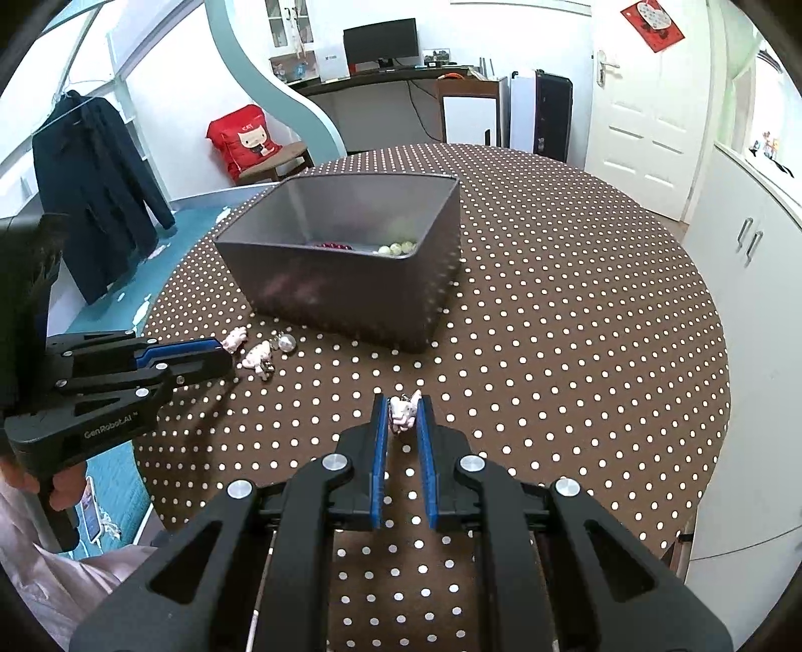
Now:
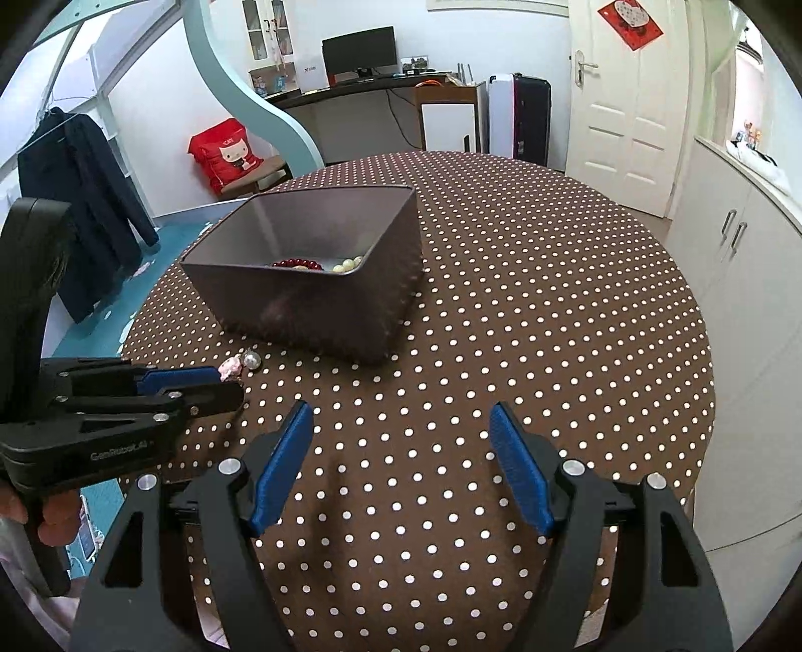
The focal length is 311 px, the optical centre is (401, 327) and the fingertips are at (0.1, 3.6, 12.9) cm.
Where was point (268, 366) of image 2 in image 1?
[303, 349]
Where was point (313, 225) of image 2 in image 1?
[349, 211]
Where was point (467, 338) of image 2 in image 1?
[505, 328]
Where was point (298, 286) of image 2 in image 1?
[341, 269]
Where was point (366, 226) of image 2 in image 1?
[403, 214]
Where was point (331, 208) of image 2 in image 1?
[369, 194]
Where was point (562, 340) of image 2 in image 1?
[593, 335]
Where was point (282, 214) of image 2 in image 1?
[318, 198]
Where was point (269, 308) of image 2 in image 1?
[306, 291]
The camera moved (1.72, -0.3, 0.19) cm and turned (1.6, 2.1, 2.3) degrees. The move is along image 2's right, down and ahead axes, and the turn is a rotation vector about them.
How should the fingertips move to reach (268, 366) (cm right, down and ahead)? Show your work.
Same point in image 1: (303, 349)
Lens distortion: too large to triangulate
Depth by eye ≈ 18.6 cm
Right of the camera ≈ -8.6 cm
Down from the camera ≈ 2.5 cm
Offset = (right, down, depth) − fingertips = (-8.6, 2.5, 18.6) − (0.1, 3.6, 12.9) = (-8.7, -1.1, 5.7) cm
Between the fingers? no
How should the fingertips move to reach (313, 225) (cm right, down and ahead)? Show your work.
Same point in image 1: (349, 211)
Lens distortion: too large to triangulate
Depth by eye ≈ 23.0 cm
Right of the camera ≈ -7.0 cm
Down from the camera ≈ -8.0 cm
Offset = (right, down, depth) − fingertips = (-7.0, -8.0, 23.0) − (0.1, 3.6, 12.9) = (-7.1, -11.6, 10.1) cm
Between the fingers? no
